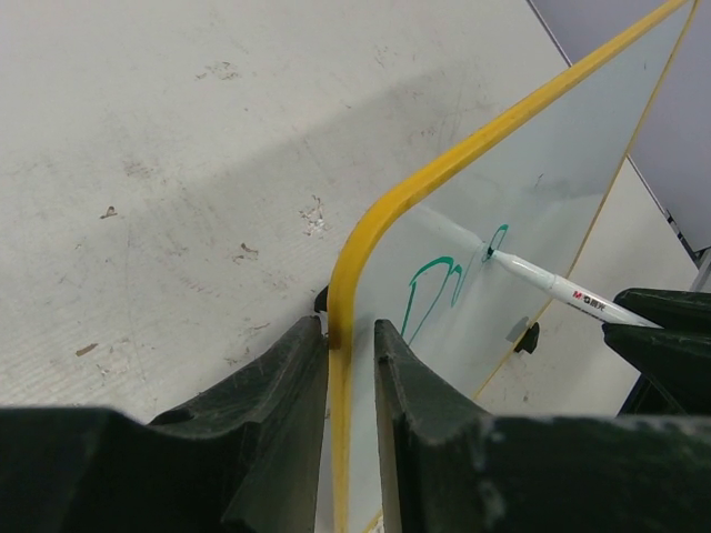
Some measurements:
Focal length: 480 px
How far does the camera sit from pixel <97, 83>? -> Depth: 34.7 cm.
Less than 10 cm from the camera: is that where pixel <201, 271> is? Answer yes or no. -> No
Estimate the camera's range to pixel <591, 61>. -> Roughly 20.7 cm.
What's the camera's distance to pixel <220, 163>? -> About 37.4 cm from the camera.
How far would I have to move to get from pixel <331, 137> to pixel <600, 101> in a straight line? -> Somewhere around 24.5 cm.
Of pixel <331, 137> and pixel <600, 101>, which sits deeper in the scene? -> Pixel <331, 137> is farther.
